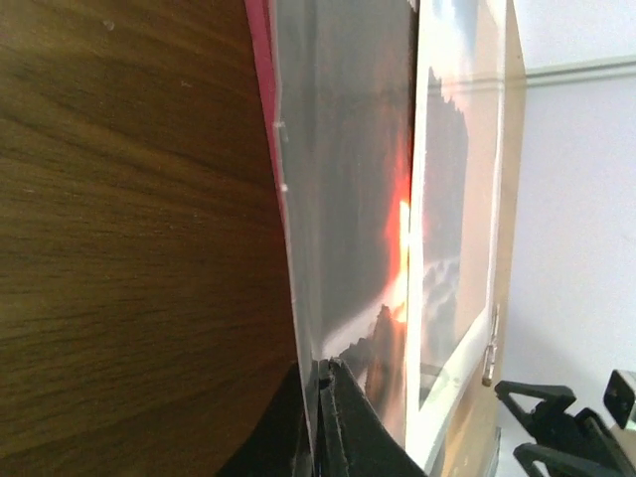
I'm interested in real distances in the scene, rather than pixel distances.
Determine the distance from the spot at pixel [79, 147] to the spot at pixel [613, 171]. 86.5 centimetres
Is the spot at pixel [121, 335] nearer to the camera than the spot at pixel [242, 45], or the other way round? the spot at pixel [121, 335]
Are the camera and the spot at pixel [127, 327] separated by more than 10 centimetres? no
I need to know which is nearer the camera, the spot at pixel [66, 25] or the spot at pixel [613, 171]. the spot at pixel [66, 25]
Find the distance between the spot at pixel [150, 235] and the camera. 8.3 centimetres
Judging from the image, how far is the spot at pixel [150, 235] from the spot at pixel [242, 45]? 5.5 centimetres
